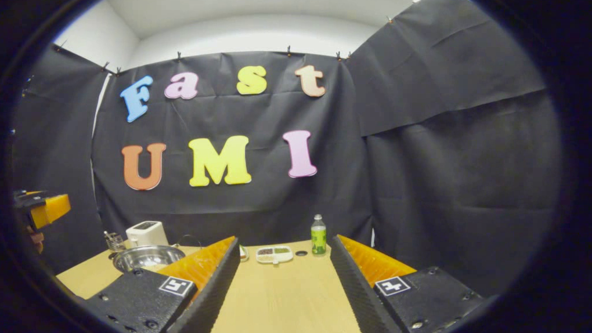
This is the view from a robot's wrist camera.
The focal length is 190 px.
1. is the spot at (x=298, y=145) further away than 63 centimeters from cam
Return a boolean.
true
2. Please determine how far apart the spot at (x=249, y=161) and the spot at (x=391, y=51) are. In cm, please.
112.2 centimeters
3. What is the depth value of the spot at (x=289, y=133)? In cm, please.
109.9 centimeters
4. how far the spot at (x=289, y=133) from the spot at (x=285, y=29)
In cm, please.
121.1 centimeters
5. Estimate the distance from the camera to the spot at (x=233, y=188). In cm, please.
101.7 centimeters
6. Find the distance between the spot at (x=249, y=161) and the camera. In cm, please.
104.5 centimeters
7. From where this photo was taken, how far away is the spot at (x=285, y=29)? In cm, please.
127.3 centimeters
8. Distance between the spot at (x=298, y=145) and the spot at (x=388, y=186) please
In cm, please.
59.4 centimeters
